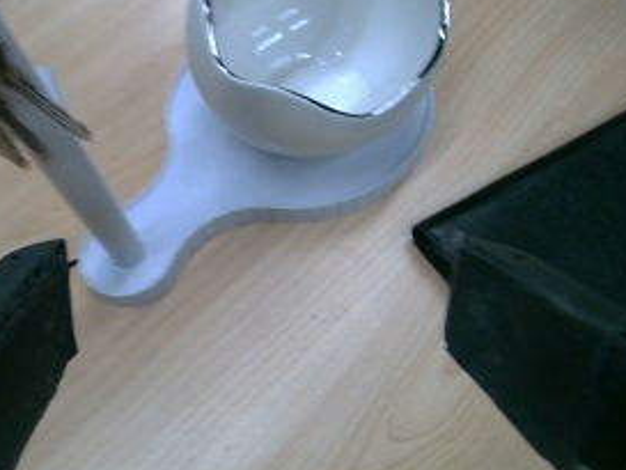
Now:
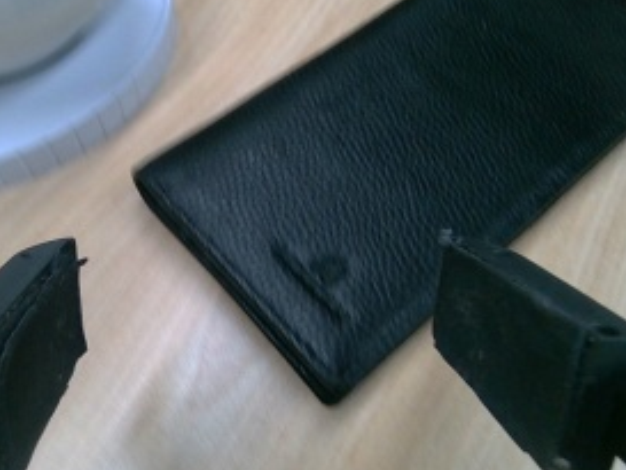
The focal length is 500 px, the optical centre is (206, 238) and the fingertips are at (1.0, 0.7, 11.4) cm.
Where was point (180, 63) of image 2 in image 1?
[433, 145]
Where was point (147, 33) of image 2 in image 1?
[416, 130]
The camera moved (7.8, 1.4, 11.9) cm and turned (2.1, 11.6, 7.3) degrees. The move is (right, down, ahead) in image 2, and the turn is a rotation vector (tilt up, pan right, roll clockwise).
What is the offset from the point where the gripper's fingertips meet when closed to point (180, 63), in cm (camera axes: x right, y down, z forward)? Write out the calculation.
Same point in image 1: (433, 145)
Lens distortion: small
Without the rotation = (433, 145) rotated by (-2.1, -11.6, -7.3) degrees = (308, 149)
Shift in x = 308 - 180 = 128 px
Pixels from centre = 308 - 206 = 102 px
Depth = (focal length · move right - pixels from centre · move ahead) / shift = (500 · 7.8 - 102 · 11.9) / 128 = (3900 - 1213.8) / 128 = 2686.2 / 128 = 21.0 cm
Right of the camera = (x - centre x) · depth / focal length = (180 - 206) · 21.0 / 500 = -1.1 cm
Down from the camera = (y - centre y) · depth / focal length = (63 - 238) · 21.0 / 500 = -7.3 cm
From the fingertips = (right, down, depth) - fingertips = (-1.1, -7.3, 21.0) - (1.0, 0.7, 11.4) = (-2.1, -8.0, 9.6) cm
If I closed now, would that point be between the fingertips? no
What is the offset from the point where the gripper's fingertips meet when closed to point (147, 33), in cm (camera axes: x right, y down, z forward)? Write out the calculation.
Same point in image 1: (416, 130)
Lens distortion: small
Without the rotation = (416, 130) rotated by (-2.1, -11.6, -7.3) degrees = (291, 137)
Shift in x = 291 - 147 = 144 px
Pixels from centre = 291 - 206 = 85 px
Depth = (focal length · move right - pixels from centre · move ahead) / shift = (500 · 7.8 - 85 · 11.9) / 144 = (3900 - 1011.5) / 144 = 2888.5 / 144 = 20.1 cm
Right of the camera = (x - centre x) · depth / focal length = (147 - 206) · 20.1 / 500 = -2.4 cm
Down from the camera = (y - centre y) · depth / focal length = (33 - 238) · 20.1 / 500 = -8.2 cm
From the fingertips = (right, down, depth) - fingertips = (-2.4, -8.2, 20.1) - (1.0, 0.7, 11.4) = (-3.4, -8.9, 8.7) cm
If I closed now, would that point be between the fingertips? no
